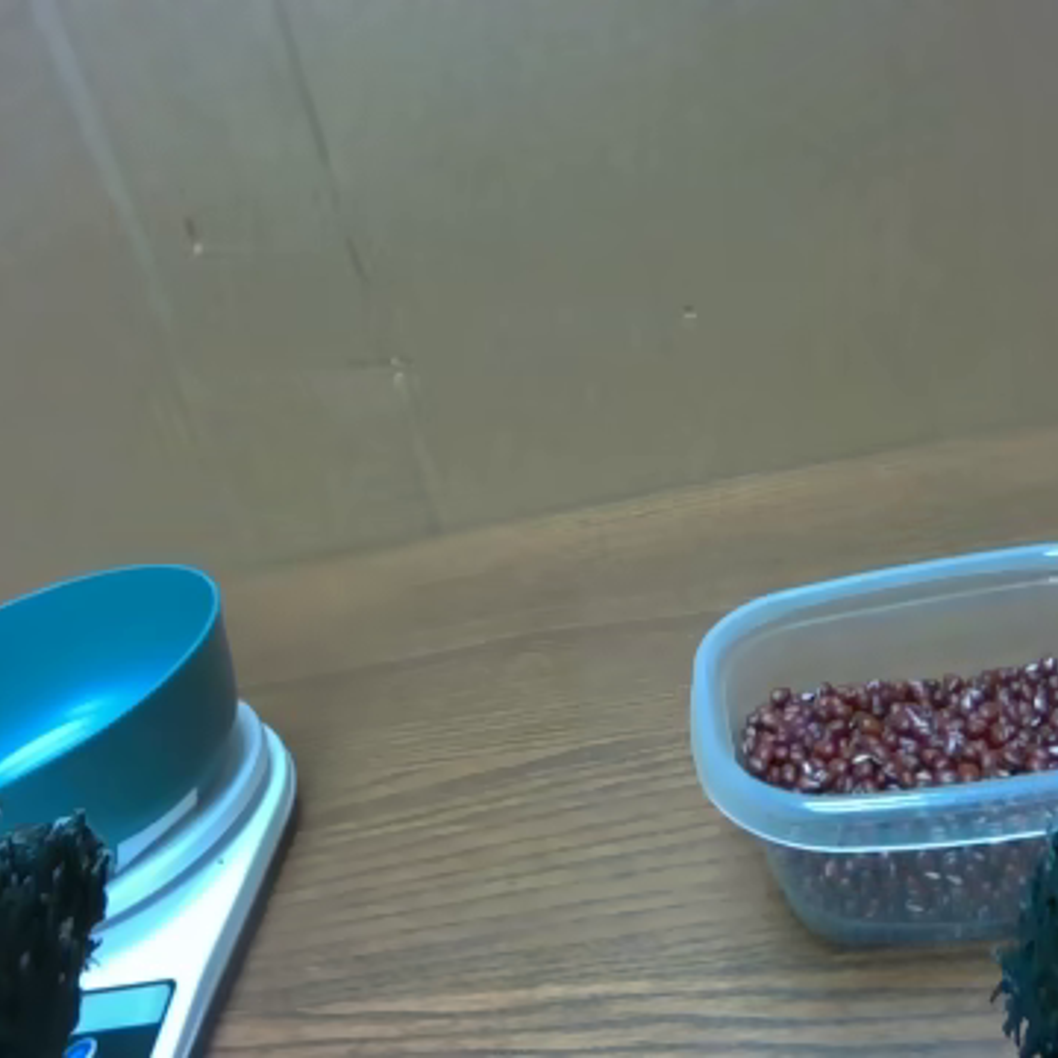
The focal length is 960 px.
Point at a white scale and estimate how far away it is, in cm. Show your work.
Location: (198, 862)
Edges: (118, 865), (252, 918)
Size in the image = sqrt((252 - 118)^2 + (918 - 865)^2) = 144 px
True size: about 5.2 cm
Distance from the camera = focal length * true size / size in the image = 960 * 5.2 / 144 = 34.7 cm
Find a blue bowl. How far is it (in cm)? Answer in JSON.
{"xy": [45, 715], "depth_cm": 43.3}
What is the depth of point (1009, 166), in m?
0.527
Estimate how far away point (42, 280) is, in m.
0.608
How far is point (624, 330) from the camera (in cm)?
58.7
